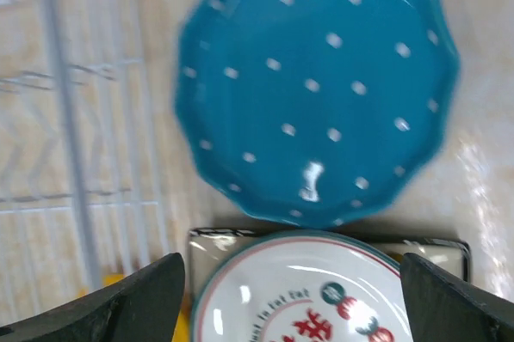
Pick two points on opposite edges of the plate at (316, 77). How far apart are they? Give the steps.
Actual span ~ 19.0 cm
Edge pixels: (176, 113), (446, 113)
Apparent span = 446 - 176 = 270 px
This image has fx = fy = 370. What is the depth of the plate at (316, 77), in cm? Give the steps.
Depth = focal length * actual span / apparent span = 370 * 19.0 / 270 = 26.0 cm
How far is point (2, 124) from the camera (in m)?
0.345
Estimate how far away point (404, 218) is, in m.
0.275
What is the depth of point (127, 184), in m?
0.324
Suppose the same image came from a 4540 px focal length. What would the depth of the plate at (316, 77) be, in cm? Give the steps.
Depth = focal length * actual span / apparent span = 4540 * 19.0 / 270 = 319.5 cm
